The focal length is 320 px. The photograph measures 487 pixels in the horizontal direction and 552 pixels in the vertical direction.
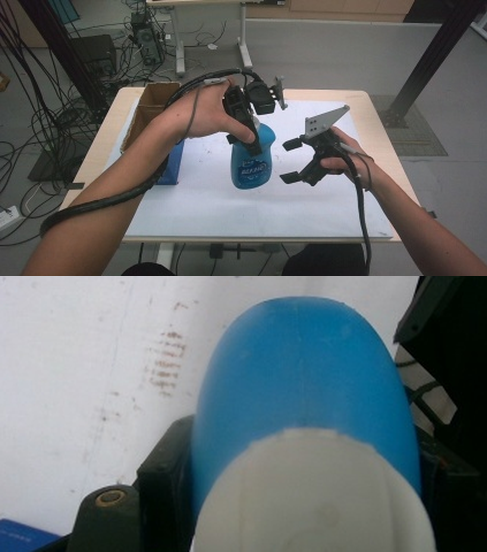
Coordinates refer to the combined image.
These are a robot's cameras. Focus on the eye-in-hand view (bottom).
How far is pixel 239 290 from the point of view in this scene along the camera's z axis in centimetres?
34.9

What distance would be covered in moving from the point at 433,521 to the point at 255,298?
12.45 inches

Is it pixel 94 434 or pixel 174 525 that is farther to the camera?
pixel 94 434

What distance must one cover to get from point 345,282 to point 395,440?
320 millimetres

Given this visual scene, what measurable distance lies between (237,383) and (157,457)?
28 mm

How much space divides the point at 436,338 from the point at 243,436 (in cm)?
46.6

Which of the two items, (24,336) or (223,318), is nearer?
(223,318)

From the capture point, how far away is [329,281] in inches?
13.33

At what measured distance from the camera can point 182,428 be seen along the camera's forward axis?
0.09m

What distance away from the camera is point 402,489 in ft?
0.18

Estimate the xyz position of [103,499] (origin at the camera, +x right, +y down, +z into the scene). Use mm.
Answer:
(-31, 19, 70)

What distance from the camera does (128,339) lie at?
364 millimetres

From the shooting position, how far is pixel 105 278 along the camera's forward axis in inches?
14.35

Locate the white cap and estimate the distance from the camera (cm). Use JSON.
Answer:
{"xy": [314, 515], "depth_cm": 5.3}

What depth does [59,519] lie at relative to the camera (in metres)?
0.38

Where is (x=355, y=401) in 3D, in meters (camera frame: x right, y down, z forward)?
(0.022, -0.002, 0.062)

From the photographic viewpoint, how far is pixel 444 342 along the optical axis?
423 millimetres

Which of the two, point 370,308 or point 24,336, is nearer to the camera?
point 370,308
